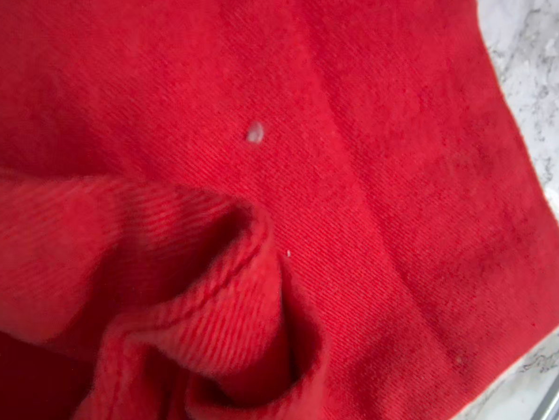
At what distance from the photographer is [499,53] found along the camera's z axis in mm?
151

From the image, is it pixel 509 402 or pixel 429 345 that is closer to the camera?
pixel 429 345

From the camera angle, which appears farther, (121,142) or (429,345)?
(429,345)

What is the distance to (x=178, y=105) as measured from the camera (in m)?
0.088

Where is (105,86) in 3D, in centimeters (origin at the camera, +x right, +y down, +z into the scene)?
(-4.4, -2.9, 8.1)

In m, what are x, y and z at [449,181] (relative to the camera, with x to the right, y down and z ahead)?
(0.064, -0.009, 0.122)

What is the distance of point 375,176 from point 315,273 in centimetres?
3.7

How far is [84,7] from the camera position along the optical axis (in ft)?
0.262

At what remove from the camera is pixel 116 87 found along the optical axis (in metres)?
0.082

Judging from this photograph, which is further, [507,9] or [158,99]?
[507,9]

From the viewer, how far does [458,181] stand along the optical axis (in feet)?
0.408

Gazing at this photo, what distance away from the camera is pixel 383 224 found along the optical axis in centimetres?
11.0

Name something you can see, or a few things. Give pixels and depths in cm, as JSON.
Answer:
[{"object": "red cloth", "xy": [345, 101], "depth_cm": 10.5}]

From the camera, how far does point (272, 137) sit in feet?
0.319

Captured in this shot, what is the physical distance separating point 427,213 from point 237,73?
7.8 cm

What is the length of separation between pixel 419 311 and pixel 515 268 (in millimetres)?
49

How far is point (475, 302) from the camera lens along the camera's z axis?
0.386ft

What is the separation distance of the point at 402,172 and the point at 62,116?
0.103 m
